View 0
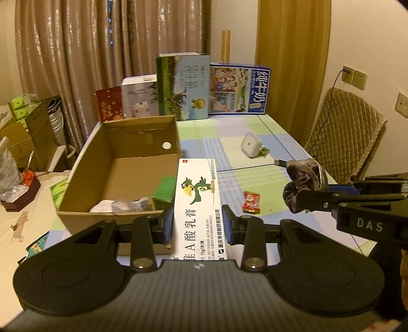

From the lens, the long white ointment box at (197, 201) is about 0.150 m away.
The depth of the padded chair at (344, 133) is 0.790 m.
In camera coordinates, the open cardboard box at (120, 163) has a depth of 0.549 m.
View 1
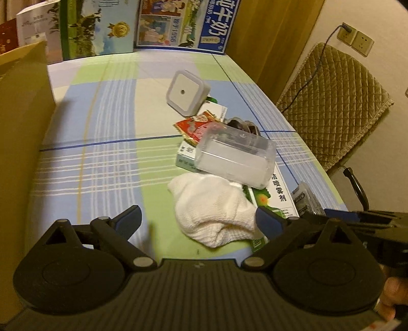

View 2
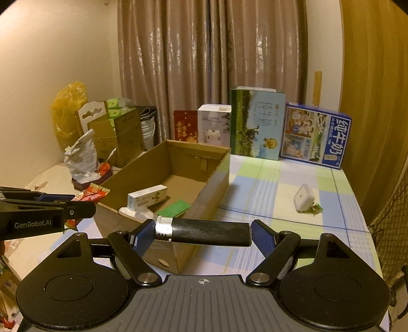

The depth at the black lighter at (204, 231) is 0.136 m.
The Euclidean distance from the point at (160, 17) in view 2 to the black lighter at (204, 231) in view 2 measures 1.970 m.
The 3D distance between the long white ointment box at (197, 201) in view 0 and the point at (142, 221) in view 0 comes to 0.061 m.
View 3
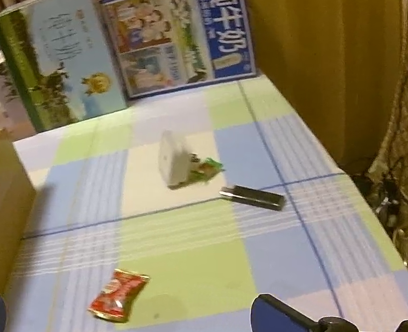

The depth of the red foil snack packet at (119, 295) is 0.369 m.
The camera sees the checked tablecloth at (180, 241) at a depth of 0.448 m.
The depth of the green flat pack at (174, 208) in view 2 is 0.336 m.
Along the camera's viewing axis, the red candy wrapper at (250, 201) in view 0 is 0.423 m out.
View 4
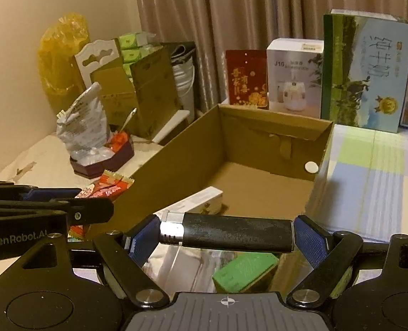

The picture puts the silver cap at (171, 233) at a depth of 0.138 m.
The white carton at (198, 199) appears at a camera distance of 0.400 m.
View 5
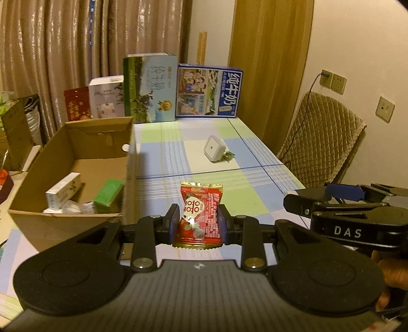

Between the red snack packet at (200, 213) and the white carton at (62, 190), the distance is 0.342 m.
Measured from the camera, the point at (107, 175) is 0.477 m away.
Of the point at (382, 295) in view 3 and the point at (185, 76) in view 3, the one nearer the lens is the point at (382, 295) in view 3.
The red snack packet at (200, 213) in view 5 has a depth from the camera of 0.152 m.
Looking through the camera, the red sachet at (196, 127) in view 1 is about 0.235 m away.
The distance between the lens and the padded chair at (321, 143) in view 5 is 0.837 m.
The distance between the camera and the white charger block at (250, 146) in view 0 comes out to 0.584 m.
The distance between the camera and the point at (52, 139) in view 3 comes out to 0.727 m.
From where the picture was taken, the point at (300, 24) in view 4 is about 1.278 m away.
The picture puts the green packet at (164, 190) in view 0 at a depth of 0.303 m.
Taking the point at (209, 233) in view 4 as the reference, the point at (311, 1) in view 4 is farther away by 1.035 m.
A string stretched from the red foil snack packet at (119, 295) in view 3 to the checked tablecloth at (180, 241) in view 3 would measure 0.108 m.
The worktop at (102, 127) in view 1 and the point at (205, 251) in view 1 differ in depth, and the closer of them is the point at (205, 251) in view 1.
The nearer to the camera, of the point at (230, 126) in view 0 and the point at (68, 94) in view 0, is the point at (230, 126) in view 0.
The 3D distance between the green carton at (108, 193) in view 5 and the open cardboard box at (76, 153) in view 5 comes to 0.339 m.
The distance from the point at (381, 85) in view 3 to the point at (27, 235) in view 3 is 0.989 m.
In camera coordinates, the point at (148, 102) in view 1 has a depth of 0.316 m.
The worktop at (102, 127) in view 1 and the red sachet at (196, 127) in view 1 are 0.146 m apart.
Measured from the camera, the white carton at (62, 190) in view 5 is 0.327 m away.
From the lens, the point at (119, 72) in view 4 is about 1.144 m away.
